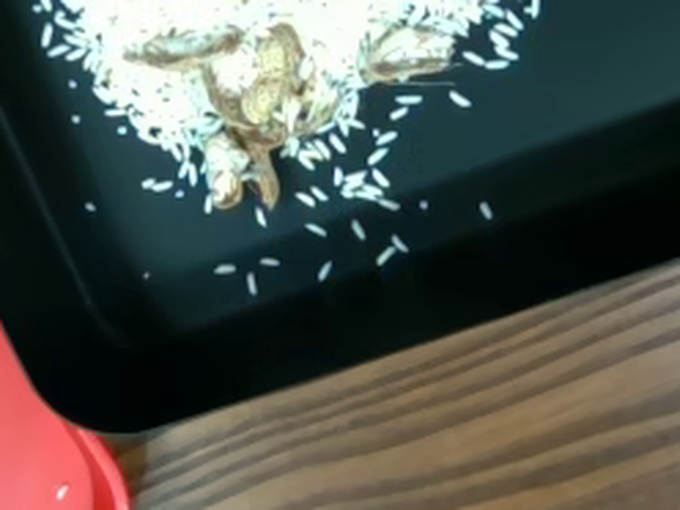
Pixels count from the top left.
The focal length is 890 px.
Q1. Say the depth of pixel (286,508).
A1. 30.0 centimetres

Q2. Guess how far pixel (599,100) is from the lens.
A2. 25.5 centimetres

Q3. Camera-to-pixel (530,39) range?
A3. 24.8 centimetres

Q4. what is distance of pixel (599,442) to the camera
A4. 29.6 centimetres

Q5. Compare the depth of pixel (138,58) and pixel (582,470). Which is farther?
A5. Pixel (582,470)

